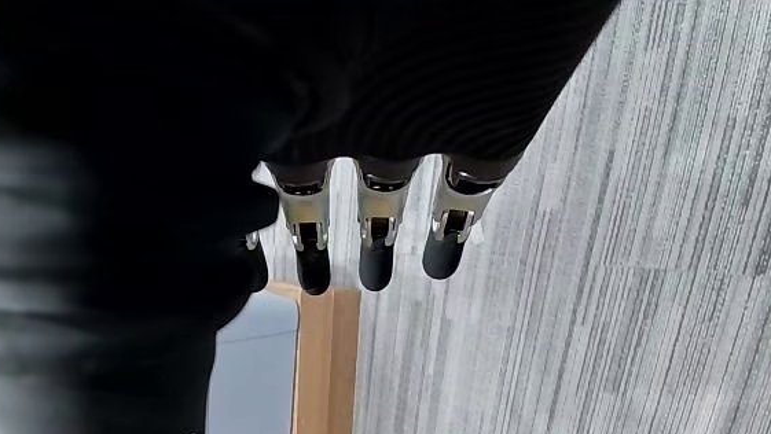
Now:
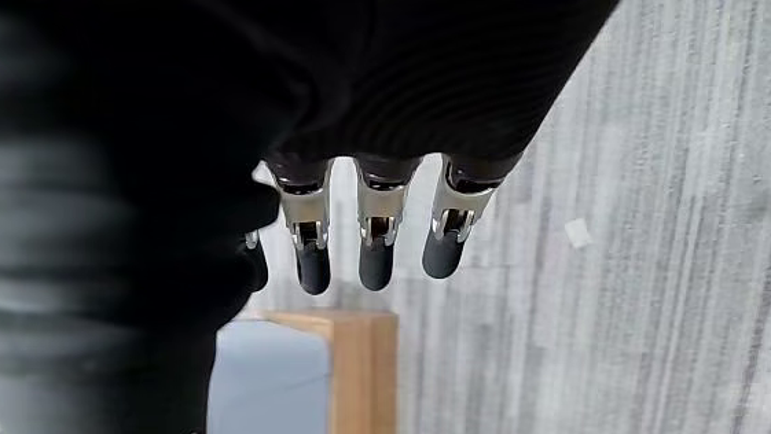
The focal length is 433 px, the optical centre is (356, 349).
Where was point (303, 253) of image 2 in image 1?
on the gripper
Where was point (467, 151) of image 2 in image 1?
on the gripper
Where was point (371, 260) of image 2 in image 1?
on the gripper
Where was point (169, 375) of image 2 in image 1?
on the gripper
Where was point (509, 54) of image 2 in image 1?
on the gripper
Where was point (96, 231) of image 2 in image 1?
on the gripper
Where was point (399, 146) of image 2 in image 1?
on the gripper
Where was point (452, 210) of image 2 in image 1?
on the gripper
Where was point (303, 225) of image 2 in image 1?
on the gripper
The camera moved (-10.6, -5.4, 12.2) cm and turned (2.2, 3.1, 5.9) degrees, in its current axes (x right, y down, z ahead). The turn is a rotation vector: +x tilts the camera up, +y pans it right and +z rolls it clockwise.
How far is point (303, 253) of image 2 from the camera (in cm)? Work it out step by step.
Same point in image 1: it moves with the camera, so can't triangulate
Estimated depth ≈ 16.7 cm
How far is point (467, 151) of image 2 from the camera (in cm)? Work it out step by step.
Same point in image 1: it moves with the camera, so can't triangulate
Estimated depth ≈ 8.6 cm
